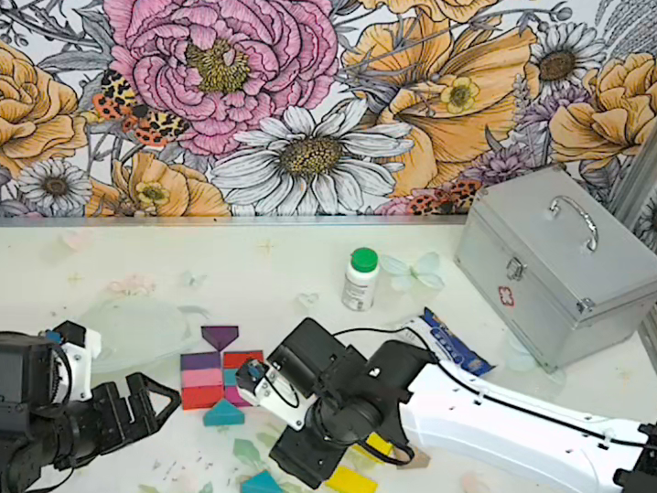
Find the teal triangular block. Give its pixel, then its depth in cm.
(263, 485), 91.1 cm
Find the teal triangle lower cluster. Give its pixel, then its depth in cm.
(222, 413), 97.5 cm
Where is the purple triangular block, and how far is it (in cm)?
(219, 336), 107.1 cm
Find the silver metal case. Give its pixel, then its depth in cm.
(529, 247), 99.3 cm
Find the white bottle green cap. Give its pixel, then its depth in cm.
(357, 290), 107.7 cm
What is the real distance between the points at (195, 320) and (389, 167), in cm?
42.4
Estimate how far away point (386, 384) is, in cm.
59.9
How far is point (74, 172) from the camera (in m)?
1.202
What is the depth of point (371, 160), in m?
1.184
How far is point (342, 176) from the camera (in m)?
1.209
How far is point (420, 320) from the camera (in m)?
1.066
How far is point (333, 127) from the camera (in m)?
1.128
